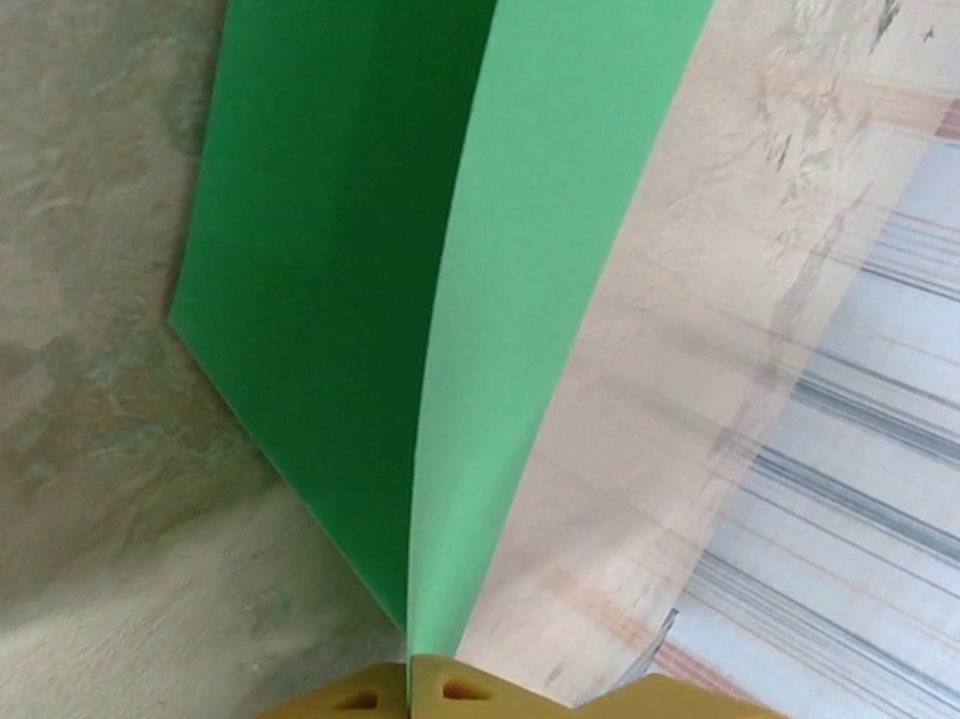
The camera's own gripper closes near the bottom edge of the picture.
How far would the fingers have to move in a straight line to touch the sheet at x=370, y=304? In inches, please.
About 2.0 inches
